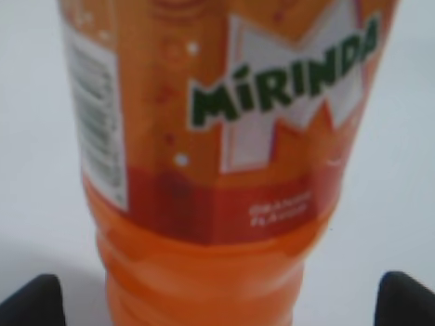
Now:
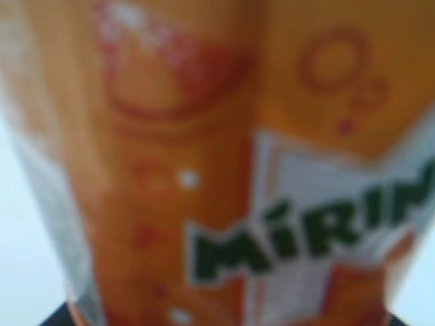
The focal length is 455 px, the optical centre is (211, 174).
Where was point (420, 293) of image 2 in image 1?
out of view
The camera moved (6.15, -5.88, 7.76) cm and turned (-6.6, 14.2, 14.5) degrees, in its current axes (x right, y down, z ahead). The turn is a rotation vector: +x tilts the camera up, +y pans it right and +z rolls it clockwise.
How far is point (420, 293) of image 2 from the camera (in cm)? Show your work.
In image 1: out of view, so can't triangulate
Estimated depth: about 19.4 cm
